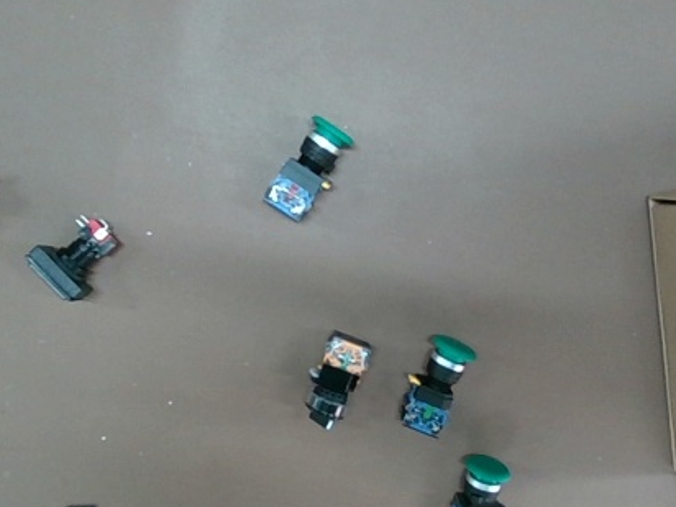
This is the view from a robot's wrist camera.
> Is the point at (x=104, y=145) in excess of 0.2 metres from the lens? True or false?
True
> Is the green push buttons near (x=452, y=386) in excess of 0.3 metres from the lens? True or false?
True
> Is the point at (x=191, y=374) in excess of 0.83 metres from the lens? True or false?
False
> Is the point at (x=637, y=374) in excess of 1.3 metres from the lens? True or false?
False
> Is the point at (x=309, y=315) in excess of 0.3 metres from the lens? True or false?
True
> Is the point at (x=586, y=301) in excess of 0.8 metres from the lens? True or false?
False
